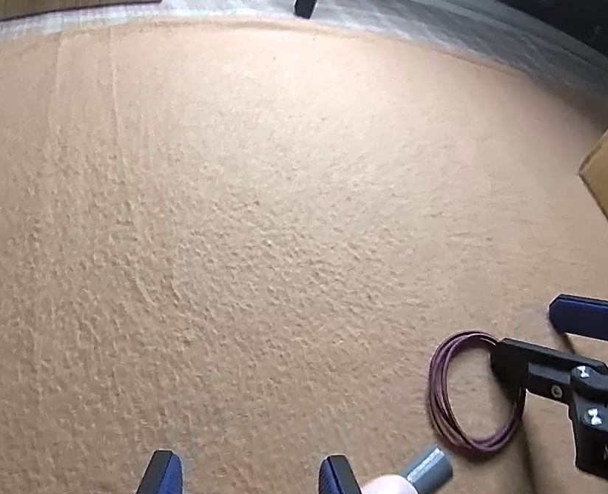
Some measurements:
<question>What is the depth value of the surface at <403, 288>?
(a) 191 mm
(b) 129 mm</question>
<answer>(a)</answer>
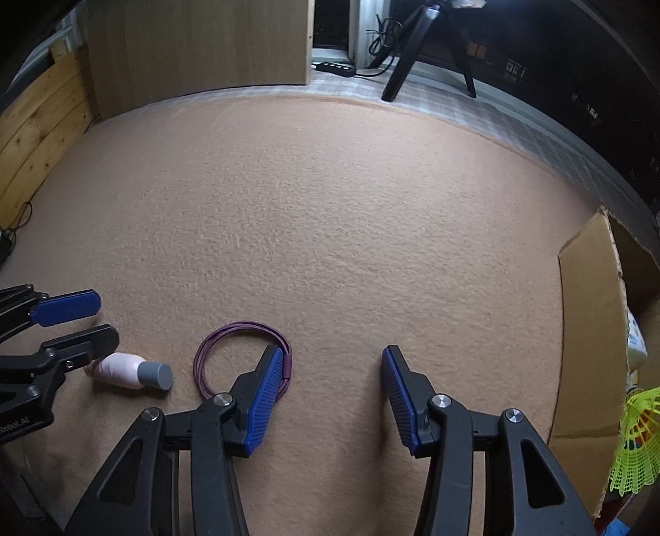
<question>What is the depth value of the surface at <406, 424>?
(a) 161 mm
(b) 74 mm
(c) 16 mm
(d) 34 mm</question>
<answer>(b)</answer>
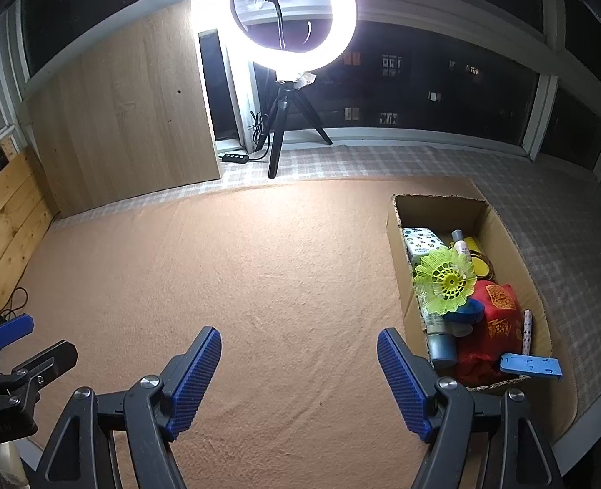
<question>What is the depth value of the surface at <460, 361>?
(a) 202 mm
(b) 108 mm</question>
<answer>(a)</answer>
